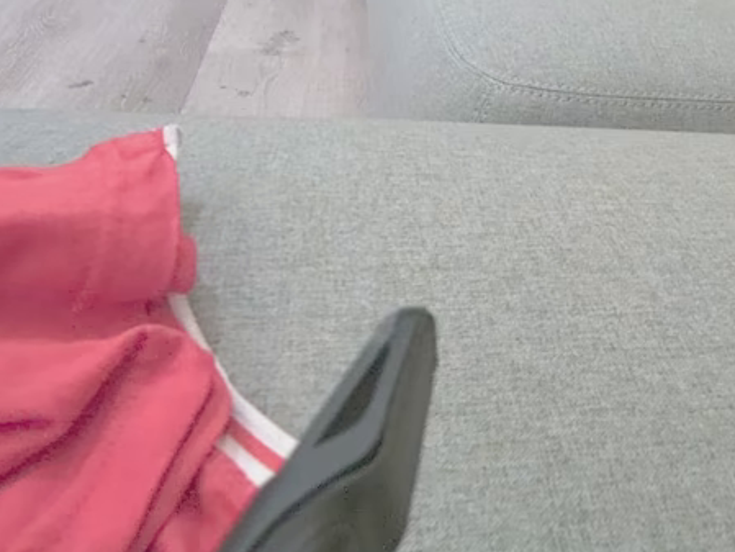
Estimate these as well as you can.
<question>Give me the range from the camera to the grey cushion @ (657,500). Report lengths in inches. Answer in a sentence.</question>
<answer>The depth is 6.7 inches.</answer>
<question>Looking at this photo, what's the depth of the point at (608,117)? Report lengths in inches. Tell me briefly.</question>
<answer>Roughly 20.2 inches from the viewpoint.</answer>
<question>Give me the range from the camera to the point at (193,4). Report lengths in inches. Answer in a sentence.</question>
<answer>It's about 65.4 inches away.</answer>
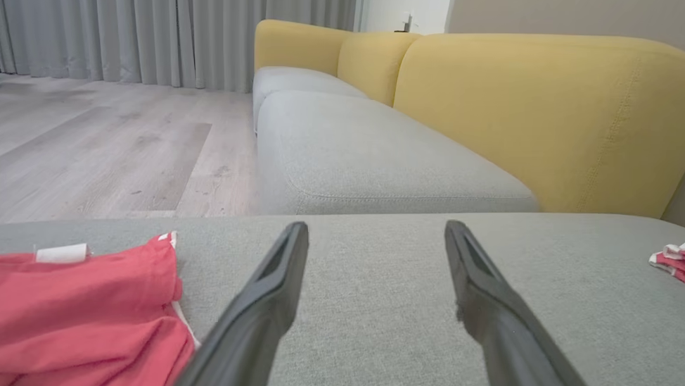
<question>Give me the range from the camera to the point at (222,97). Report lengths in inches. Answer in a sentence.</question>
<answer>The depth is 123.1 inches.</answer>
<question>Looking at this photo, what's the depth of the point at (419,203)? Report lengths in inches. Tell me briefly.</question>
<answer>Roughly 24.3 inches from the viewpoint.</answer>
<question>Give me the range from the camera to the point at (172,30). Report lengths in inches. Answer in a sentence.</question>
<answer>It's about 126.0 inches away.</answer>
